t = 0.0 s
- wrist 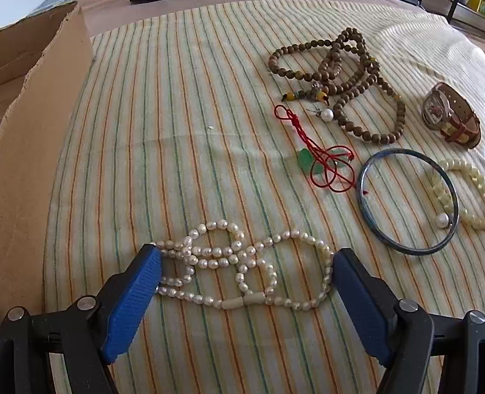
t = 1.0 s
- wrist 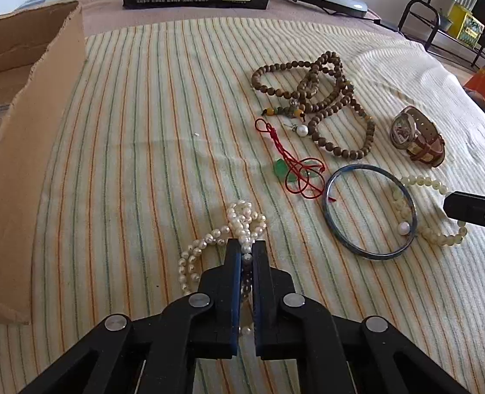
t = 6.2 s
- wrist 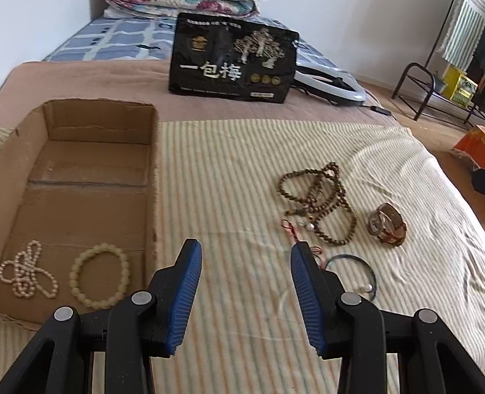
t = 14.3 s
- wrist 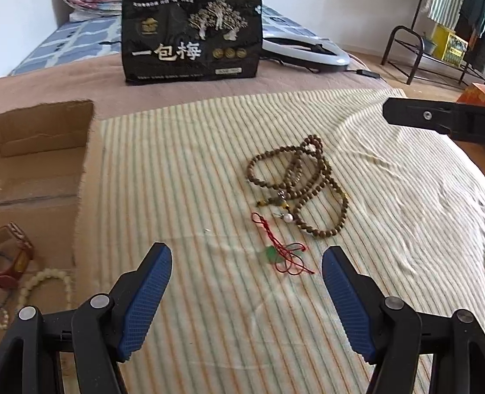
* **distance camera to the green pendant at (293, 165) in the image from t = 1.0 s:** 6 inches
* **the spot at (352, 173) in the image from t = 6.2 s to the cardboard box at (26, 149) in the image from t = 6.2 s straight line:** 18 inches
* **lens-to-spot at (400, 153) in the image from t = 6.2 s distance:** 19 inches
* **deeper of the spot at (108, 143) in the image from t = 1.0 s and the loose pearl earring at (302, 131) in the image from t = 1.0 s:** The loose pearl earring at (302, 131) in the image from t = 1.0 s
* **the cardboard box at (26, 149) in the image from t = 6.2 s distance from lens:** 9 inches
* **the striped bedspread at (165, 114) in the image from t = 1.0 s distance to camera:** 7 inches
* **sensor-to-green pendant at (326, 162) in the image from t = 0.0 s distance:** 5 inches
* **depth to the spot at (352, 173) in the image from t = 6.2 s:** 15 inches
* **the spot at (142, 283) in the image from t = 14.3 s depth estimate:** 3 inches
